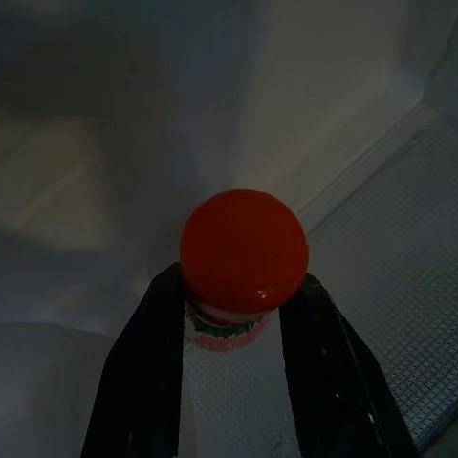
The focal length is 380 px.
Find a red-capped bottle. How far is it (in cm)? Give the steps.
Pixel: (244, 250)
Opposite edges: (182, 269), (306, 269)
Size in the image = 306 - 182 = 124 px
Physical size ≈ 2.6 cm
Depth = focal length · physical size / size in the image = 380 · 2.6 / 124 = 8.0 cm
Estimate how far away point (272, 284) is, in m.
0.076
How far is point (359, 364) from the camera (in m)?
0.072
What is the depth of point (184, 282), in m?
0.086
